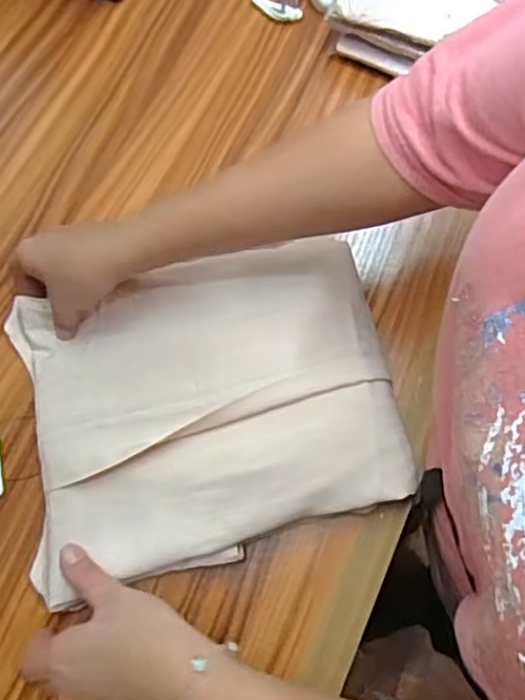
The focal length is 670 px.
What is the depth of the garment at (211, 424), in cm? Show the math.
Edge pixels: (29, 574), (416, 465)
Actual span ≈ 28.8 cm
Span in pixels = √((416 − 29)² + (574 − 465)²) = 402 px
Distance from the camera = focal length × actual span / span in pixels = 670 × 28.8 / 402 = 48.0 cm
